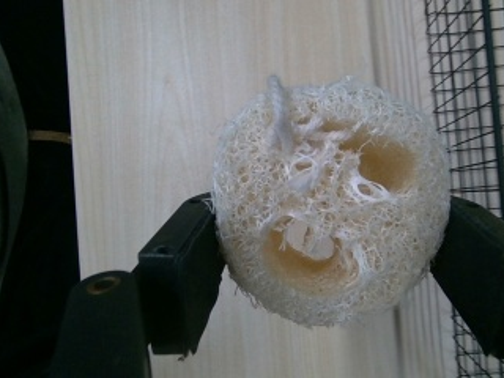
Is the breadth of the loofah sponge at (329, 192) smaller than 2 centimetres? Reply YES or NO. NO.
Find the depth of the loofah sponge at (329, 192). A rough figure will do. 7 centimetres.
